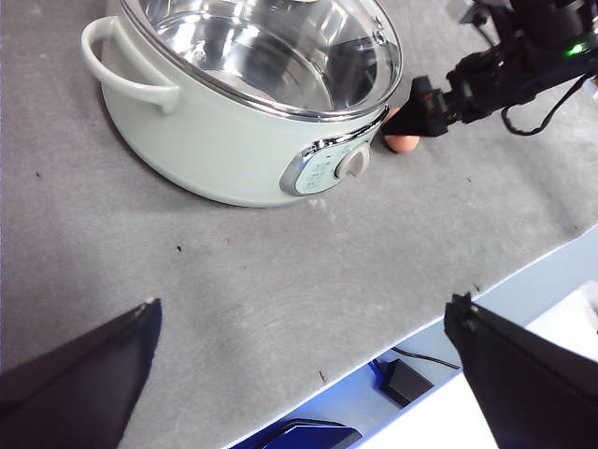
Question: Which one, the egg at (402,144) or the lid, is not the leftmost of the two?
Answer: the egg

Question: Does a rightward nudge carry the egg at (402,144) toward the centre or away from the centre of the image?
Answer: away from the centre

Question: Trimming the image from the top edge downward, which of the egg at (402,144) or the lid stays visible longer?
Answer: the egg

